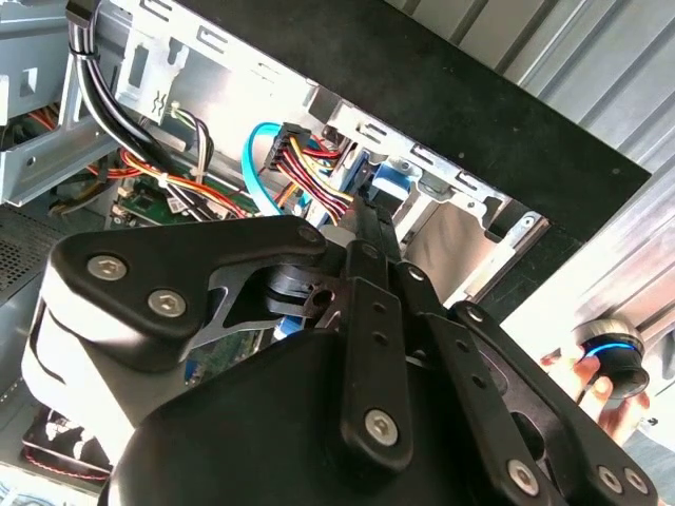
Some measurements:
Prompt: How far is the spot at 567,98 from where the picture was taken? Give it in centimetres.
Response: Relative to the camera, the spot at 567,98 sits at a depth of 30.8 centimetres.

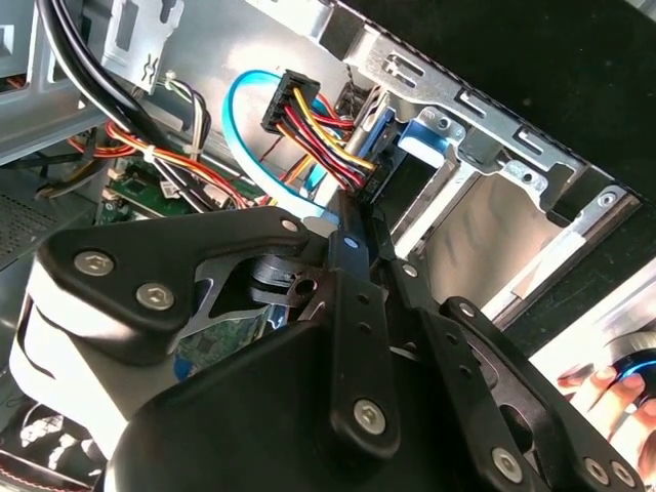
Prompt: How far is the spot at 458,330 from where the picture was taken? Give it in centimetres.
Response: Relative to the camera, the spot at 458,330 sits at a depth of 10.2 centimetres.

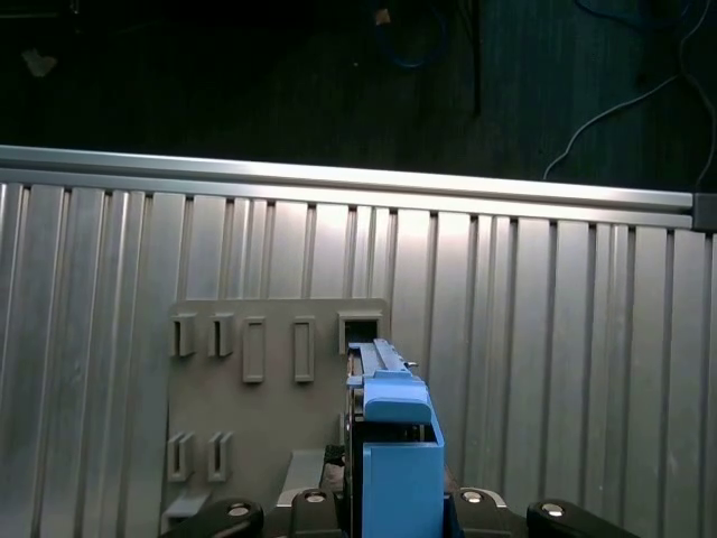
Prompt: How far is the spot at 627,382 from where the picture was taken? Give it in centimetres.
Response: Relative to the camera, the spot at 627,382 sits at a depth of 43.0 centimetres.

